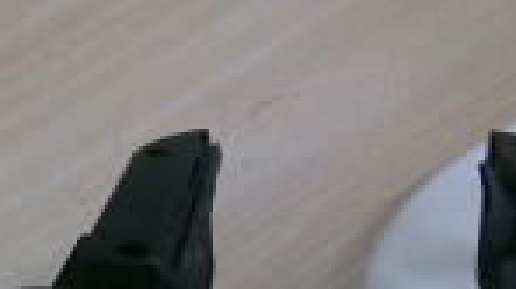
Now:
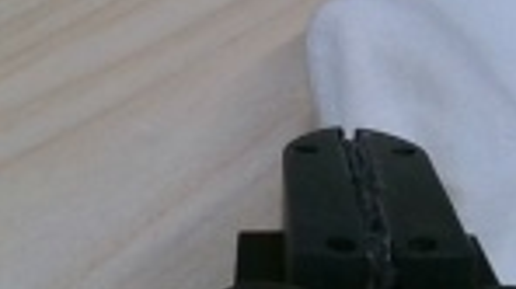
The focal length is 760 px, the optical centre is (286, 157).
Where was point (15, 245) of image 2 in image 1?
out of view
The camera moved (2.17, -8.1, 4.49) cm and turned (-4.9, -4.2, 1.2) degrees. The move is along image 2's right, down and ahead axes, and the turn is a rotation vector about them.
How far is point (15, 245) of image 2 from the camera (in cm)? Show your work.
In image 1: out of view, so can't triangulate
Depth ≈ 13.4 cm
